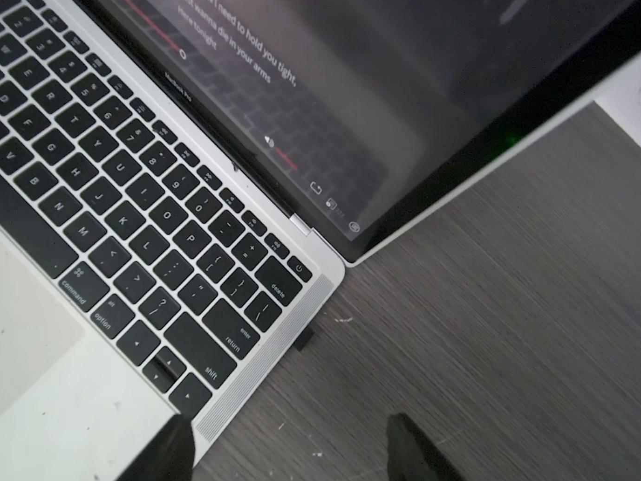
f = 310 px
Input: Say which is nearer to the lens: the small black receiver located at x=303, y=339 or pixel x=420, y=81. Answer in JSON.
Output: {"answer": "pixel x=420, y=81"}
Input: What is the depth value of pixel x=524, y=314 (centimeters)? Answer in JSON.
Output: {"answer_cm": 24.1}
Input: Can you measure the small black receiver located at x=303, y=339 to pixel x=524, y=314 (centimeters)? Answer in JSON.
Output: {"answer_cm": 17.0}
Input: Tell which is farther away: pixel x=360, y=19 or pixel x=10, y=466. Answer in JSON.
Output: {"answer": "pixel x=10, y=466"}
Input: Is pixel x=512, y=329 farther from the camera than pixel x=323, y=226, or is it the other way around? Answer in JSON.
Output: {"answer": "pixel x=512, y=329"}
